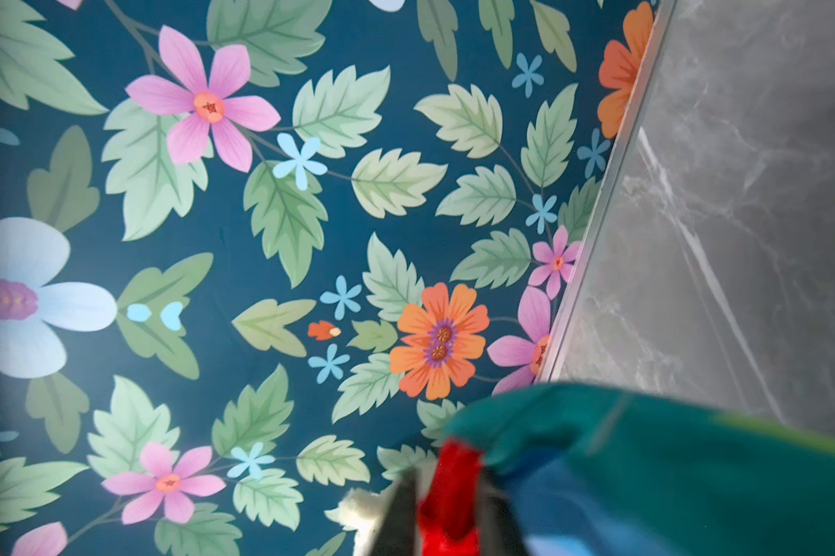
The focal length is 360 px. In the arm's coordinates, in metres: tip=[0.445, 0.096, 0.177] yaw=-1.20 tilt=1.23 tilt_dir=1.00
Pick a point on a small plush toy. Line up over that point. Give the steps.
Small plush toy: pixel (364, 505)
Going straight down, the gripper lands at: (746, 465)
Gap right in the image ≈ -0.245 m
Gap up in the image ≈ -0.035 m
Image right, in the arm's axes = (cos(yaw), sin(yaw)) = (cos(-1.20), sin(-1.20)) = (0.362, -0.932)
Image up, in the arm's axes = (-sin(yaw), cos(yaw)) = (0.932, 0.362)
Move = gap right · image right + gap up · image up = -0.245 · (0.362, -0.932) + (-0.035) · (0.932, 0.362) = (-0.121, 0.216) m
Goal = tip + move = (0.445, 0.096) + (-0.121, 0.216) = (0.324, 0.312) m
Length of the move = √((-0.121)² + 0.216²) = 0.248 m
Lined up before the move (within 0.02 m)? 0.248 ≥ 0.02, so no
